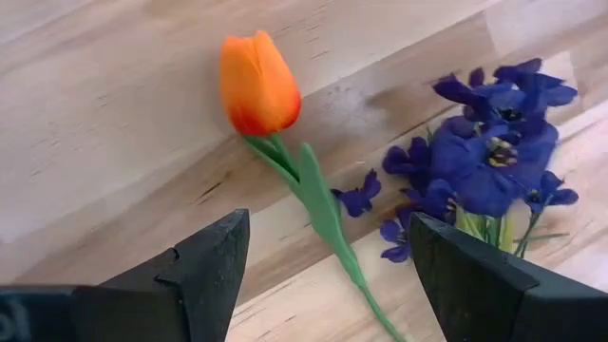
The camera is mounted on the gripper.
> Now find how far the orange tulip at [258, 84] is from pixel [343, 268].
About 11.7 cm
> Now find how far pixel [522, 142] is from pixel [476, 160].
About 2.1 cm
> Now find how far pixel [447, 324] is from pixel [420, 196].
About 9.5 cm
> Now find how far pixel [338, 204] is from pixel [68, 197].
About 13.5 cm
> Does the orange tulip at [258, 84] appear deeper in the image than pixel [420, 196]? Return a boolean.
False
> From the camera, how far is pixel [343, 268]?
About 18.3 cm
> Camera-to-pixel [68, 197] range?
About 14.7 cm
